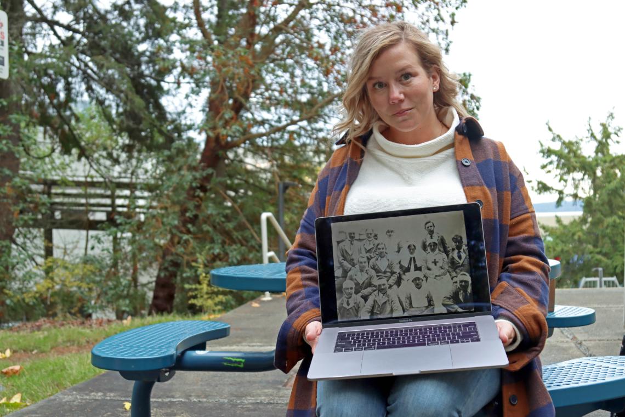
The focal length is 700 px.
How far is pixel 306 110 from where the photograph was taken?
912cm

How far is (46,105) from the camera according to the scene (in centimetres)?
945

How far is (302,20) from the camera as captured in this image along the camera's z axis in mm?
9102

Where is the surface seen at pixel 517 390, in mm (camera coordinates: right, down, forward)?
(514, 456, 1758)

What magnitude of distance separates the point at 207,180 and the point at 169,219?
3.43ft

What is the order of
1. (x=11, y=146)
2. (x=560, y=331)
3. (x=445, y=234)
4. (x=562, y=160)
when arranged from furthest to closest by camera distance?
(x=562, y=160) → (x=11, y=146) → (x=560, y=331) → (x=445, y=234)

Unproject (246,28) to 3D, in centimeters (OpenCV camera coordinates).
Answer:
(-87, -240, 934)

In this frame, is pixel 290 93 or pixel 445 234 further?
pixel 290 93

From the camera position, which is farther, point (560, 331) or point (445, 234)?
point (560, 331)

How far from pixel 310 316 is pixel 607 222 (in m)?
11.8

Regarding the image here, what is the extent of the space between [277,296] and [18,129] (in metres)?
3.88

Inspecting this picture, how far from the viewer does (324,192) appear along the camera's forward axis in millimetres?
2133

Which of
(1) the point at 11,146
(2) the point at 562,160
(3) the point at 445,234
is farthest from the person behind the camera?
(2) the point at 562,160

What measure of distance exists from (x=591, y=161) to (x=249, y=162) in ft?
21.8

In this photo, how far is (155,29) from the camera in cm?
961

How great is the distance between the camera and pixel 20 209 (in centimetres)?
878

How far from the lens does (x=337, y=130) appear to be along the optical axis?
7.35 feet

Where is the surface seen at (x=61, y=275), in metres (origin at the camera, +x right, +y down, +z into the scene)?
(-3.30, 0.88, 9.20)

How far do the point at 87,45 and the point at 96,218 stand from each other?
2.74 metres

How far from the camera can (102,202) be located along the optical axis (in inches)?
419

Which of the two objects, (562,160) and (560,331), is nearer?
(560,331)

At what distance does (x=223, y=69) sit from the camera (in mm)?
8438

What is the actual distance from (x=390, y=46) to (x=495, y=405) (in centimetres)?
103
